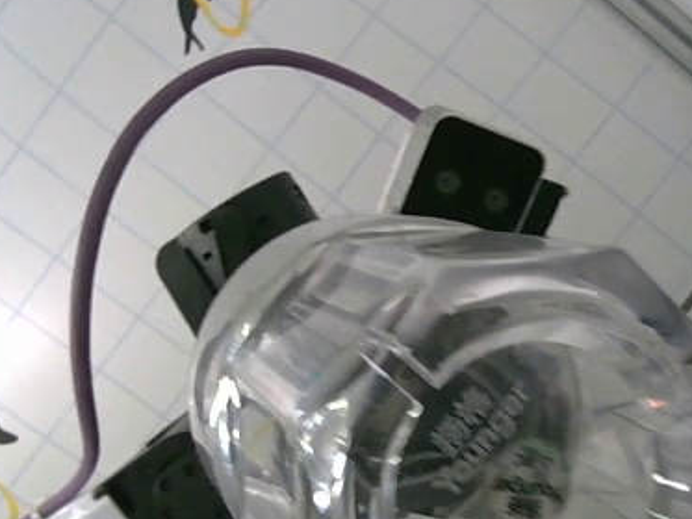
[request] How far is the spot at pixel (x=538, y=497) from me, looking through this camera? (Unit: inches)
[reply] 3.7 in
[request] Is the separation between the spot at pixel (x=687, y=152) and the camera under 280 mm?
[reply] no
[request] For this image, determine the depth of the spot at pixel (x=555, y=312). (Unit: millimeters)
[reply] 86 mm
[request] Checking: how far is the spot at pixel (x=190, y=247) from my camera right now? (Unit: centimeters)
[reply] 30.9 cm
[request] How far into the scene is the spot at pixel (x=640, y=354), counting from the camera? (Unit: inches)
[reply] 3.5 in
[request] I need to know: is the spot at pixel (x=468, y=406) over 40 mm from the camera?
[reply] yes
